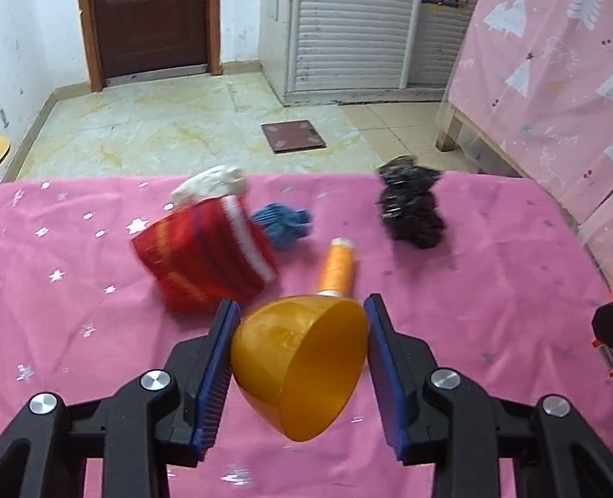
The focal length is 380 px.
distance camera the point at (308,183)
I need it in meters.
0.33 metres

Need depth of the point at (481,52) from the camera. I need it in meters.
1.38 metres

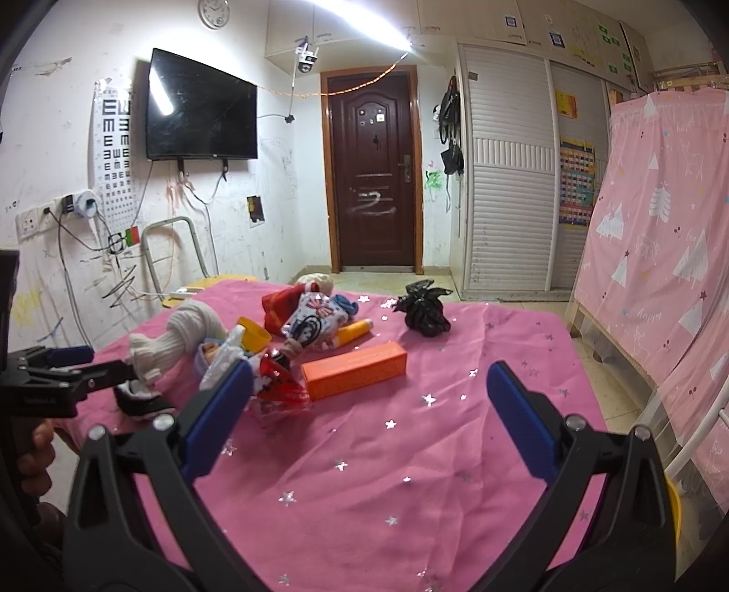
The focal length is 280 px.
distance camera the point at (484,63)
I need it in meters.
1.43 metres

Need depth of the point at (441,226) from the camera. I need it in meters.
2.53 metres

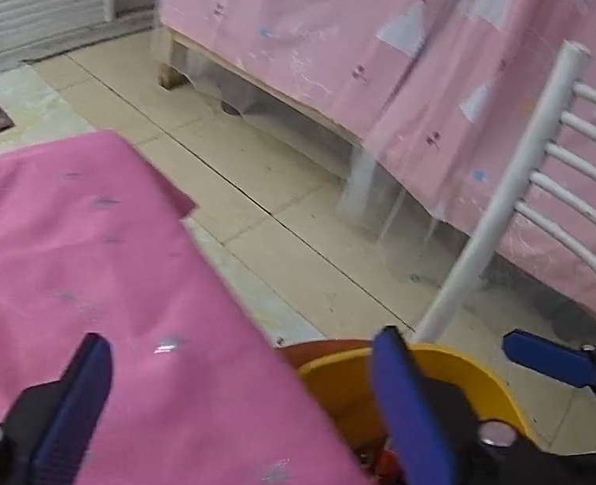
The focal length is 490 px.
distance camera the point at (478,395)
I need it in meters.
0.37 metres

Need depth of the point at (126,49) from the camera. I need it in meters.
1.93 metres

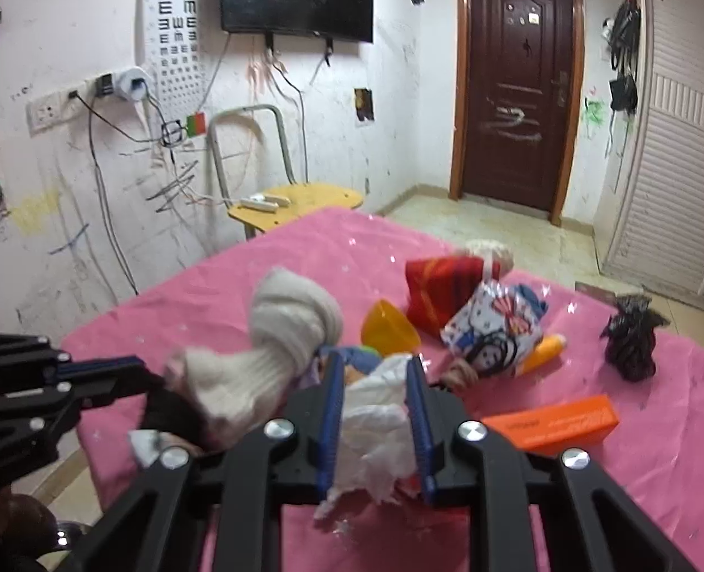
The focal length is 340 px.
distance camera the point at (365,58)
I need it in meters.
1.58 metres

Need depth of the point at (254,15) from the camera. I need it in meters.
0.86 metres

